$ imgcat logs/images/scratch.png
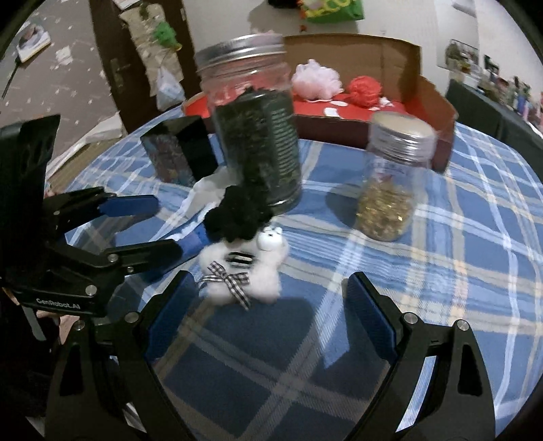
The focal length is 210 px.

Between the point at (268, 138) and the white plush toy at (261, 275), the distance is 80 mm.
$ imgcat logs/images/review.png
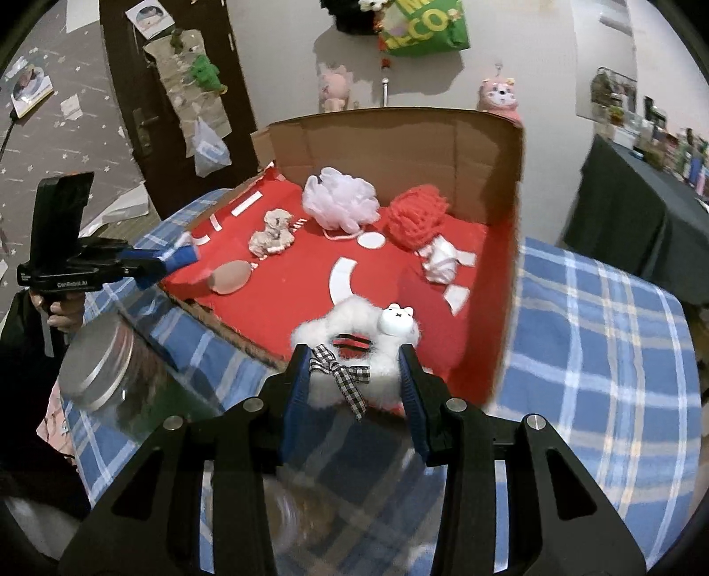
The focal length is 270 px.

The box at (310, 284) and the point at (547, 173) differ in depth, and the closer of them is the box at (310, 284).
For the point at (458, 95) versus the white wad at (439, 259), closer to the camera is the white wad at (439, 259).
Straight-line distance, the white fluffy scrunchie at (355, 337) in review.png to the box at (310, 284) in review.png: 157 mm.
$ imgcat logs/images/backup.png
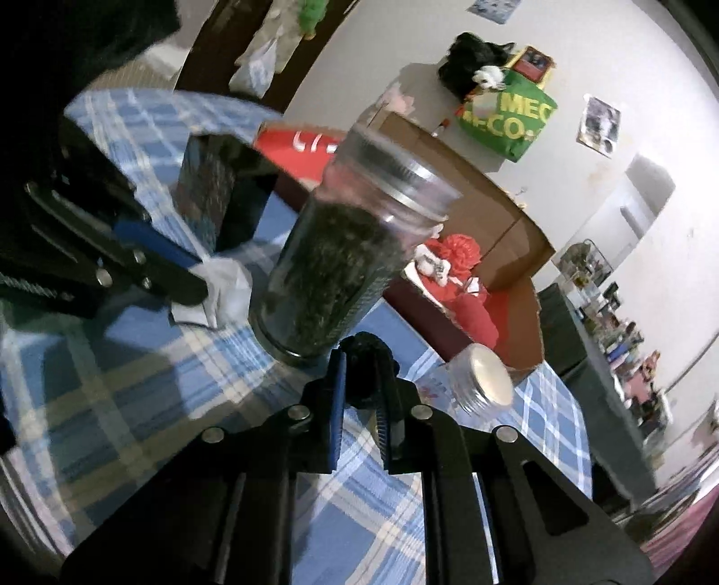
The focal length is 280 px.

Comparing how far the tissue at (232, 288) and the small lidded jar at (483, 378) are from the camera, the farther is the tissue.
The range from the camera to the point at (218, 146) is 154 mm.
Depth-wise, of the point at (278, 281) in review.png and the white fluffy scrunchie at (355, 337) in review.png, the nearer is the white fluffy scrunchie at (355, 337) in review.png.
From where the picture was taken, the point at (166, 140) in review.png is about 1003 mm away.
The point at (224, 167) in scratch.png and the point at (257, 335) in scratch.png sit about 176 mm from each other.
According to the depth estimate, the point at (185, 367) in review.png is 219 mm from the camera.
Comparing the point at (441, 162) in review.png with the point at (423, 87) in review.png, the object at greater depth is the point at (423, 87) in review.png.
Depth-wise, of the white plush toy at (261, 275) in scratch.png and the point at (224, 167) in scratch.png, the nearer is the white plush toy at (261, 275) in scratch.png.
